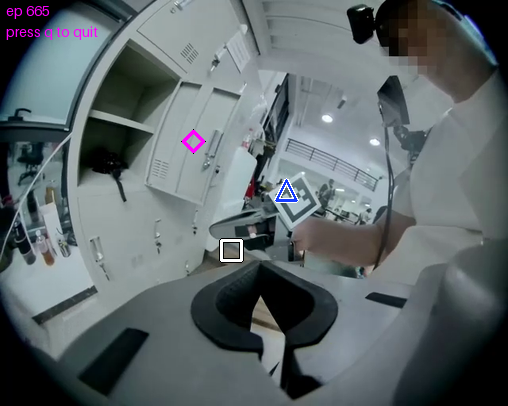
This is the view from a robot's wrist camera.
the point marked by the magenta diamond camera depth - 349 mm.
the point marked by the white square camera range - 1339 mm.
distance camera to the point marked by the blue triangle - 177 mm.
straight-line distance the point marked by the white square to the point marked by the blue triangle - 1339 mm.
